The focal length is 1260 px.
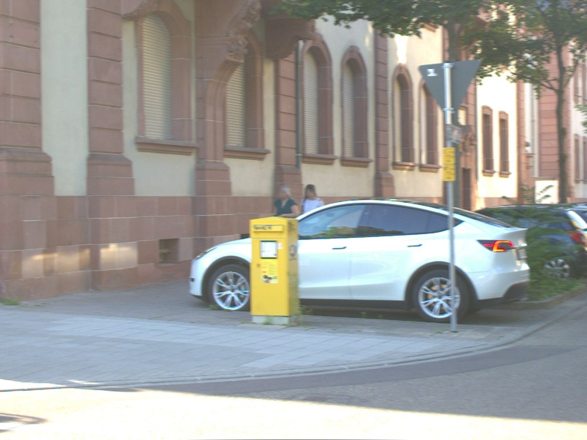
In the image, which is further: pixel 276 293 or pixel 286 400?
pixel 276 293

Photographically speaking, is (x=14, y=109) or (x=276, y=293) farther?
(x=14, y=109)

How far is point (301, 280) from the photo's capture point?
51.0ft

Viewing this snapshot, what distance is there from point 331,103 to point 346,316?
556 inches

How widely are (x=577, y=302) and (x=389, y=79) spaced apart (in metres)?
14.8

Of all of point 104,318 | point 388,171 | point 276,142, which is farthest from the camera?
point 388,171

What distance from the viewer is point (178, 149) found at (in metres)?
22.2

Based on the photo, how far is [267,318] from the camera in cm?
1562

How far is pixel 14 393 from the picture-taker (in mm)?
10356

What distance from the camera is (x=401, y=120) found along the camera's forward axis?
34.6 meters

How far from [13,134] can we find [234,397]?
8425mm

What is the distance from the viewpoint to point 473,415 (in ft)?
29.6

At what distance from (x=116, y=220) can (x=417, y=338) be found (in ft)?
23.0

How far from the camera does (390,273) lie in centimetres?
1648

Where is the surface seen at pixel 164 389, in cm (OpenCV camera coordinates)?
(-107, 140, 1044)

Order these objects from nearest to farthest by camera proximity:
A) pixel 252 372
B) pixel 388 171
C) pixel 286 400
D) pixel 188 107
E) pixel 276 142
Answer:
pixel 286 400, pixel 252 372, pixel 188 107, pixel 276 142, pixel 388 171

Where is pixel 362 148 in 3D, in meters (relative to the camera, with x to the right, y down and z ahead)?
(1.77, -1.83, 32.31)

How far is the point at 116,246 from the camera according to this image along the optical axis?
64.5 ft

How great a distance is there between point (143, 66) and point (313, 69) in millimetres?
8187

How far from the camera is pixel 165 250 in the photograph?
21.6m

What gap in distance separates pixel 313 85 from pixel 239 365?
56.7 ft

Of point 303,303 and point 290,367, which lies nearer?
point 290,367

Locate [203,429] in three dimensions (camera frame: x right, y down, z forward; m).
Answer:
(-0.61, 1.40, 8.45)
